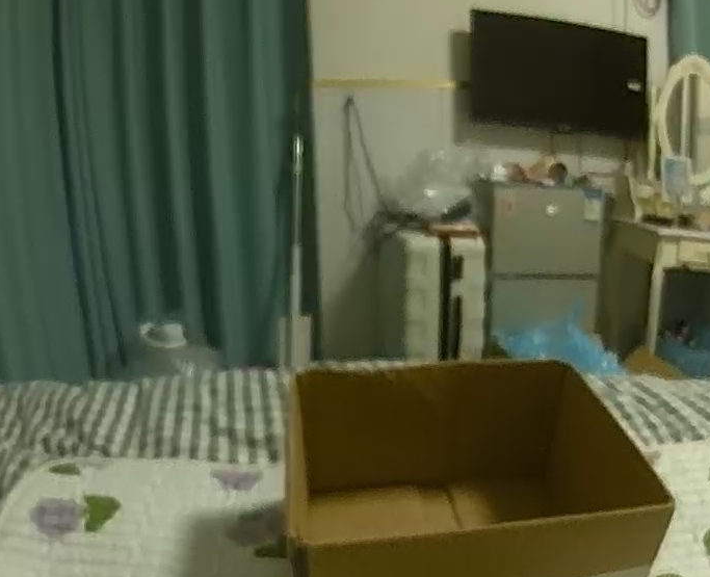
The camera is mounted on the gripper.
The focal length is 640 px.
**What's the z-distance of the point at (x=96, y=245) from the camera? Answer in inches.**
87.5

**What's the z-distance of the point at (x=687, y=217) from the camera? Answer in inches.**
82.6

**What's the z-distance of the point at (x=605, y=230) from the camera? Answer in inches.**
90.5

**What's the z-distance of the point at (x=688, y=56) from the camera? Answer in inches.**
86.0

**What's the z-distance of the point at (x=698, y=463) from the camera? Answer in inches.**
20.6

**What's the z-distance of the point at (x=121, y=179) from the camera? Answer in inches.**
87.4

